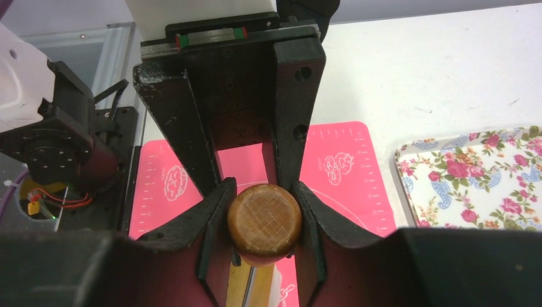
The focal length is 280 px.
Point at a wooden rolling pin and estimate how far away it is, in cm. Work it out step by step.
Pixel: (264, 213)
Edge pixels: (253, 186), (277, 260)
Span in the image = sqrt((277 - 253)^2 + (260 - 186)^2) = 78 px
Real span: about 2.6 cm
Depth = focal length * real span / span in the image = 280 * 2.6 / 78 = 9.3 cm
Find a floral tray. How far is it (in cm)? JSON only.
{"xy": [471, 175], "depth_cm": 32.7}
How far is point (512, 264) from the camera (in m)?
0.03
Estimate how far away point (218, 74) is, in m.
0.13
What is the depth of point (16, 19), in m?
0.46
